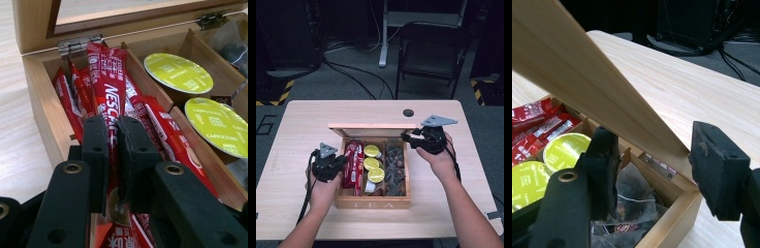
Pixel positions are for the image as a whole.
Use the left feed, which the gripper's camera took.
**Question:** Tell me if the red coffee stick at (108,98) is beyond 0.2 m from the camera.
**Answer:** No.

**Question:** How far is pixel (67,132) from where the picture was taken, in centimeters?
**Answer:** 12.5 cm.

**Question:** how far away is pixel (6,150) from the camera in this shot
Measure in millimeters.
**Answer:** 188 mm.

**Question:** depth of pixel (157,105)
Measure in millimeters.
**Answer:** 148 mm.

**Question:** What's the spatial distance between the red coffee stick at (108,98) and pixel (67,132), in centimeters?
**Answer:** 3.1 cm.

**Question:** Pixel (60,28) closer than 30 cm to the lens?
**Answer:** Yes.

